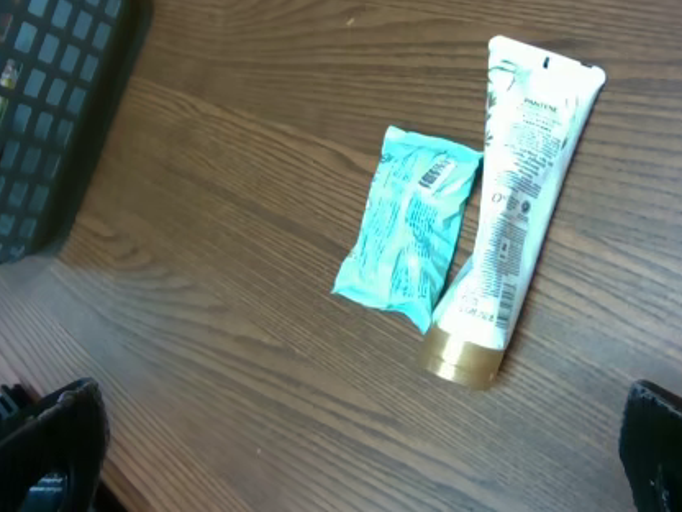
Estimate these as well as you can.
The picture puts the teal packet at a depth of 0.352 m.
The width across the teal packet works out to 0.066 m.
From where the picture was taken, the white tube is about 0.308 m away.
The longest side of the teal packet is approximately 0.123 m.
